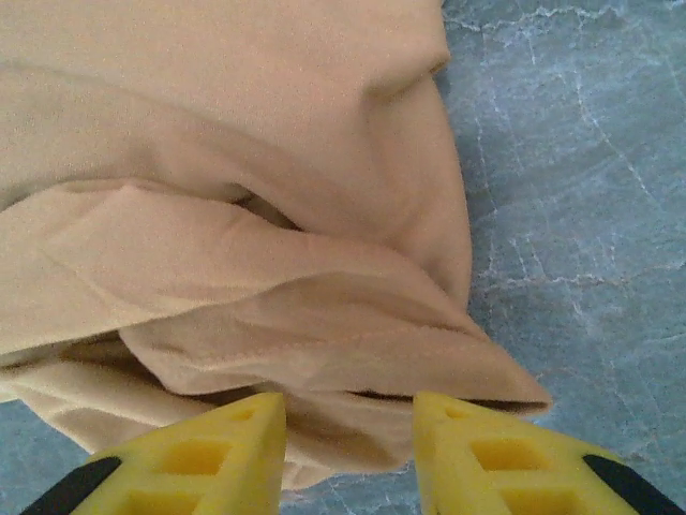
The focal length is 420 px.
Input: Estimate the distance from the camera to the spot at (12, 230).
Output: about 9.9 centimetres
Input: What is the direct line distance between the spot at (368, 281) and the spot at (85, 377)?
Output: about 7.9 centimetres
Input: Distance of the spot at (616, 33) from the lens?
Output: about 10.3 centimetres
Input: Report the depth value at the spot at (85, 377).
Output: about 10.8 centimetres
